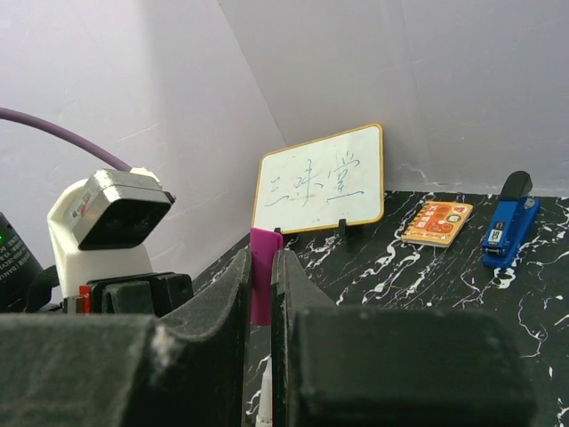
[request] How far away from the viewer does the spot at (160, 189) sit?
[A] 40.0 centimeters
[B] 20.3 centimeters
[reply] B
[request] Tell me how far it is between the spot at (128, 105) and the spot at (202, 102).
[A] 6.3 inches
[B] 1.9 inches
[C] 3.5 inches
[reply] A
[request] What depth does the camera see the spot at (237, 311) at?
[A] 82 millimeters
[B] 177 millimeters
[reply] A
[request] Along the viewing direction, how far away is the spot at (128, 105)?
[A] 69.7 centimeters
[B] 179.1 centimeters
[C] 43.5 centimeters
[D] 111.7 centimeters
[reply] A
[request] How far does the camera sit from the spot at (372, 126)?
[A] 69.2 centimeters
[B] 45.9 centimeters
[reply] A
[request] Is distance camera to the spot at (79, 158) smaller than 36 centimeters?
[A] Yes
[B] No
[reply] B
